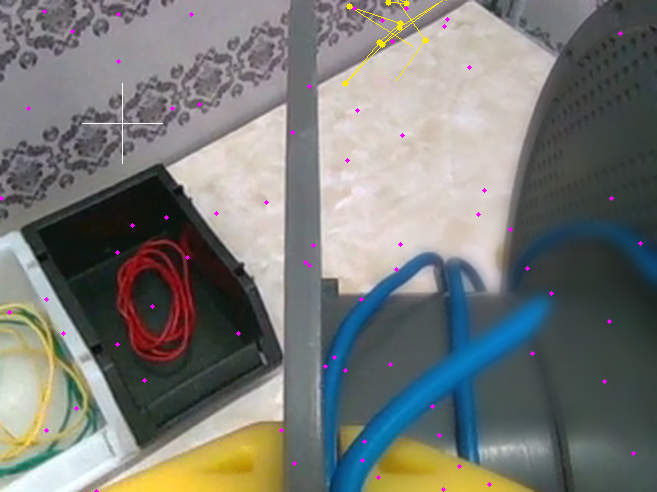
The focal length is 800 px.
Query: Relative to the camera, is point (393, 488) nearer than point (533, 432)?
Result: Yep.
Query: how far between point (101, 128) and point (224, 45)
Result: 0.129 m.
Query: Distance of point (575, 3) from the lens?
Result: 0.860 m.
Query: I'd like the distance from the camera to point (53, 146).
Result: 0.629 m.
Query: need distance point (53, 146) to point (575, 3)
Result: 0.577 m.
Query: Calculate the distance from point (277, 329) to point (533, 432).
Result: 0.516 m.
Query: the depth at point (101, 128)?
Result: 0.650 m.
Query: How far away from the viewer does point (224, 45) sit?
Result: 0.684 m.
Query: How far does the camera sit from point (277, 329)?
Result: 0.640 m.
